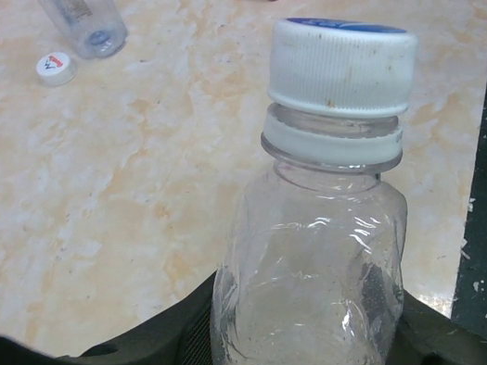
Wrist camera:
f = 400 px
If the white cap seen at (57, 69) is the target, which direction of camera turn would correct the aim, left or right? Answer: left
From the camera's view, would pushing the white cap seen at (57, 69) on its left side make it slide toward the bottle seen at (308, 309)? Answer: yes
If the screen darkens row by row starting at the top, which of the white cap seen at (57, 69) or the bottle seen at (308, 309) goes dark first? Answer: the white cap
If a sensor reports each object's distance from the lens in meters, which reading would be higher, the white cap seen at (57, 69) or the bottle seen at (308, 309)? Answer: the white cap
